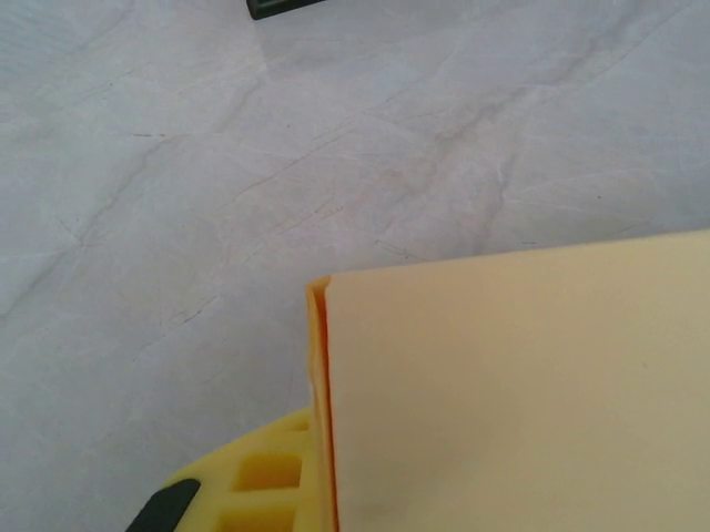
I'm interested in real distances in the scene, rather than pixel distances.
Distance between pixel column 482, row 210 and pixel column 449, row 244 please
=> approximately 22 mm
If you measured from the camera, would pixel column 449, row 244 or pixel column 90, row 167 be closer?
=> pixel column 449, row 244
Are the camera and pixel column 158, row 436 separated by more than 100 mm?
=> yes
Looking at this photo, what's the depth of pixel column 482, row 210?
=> approximately 182 mm
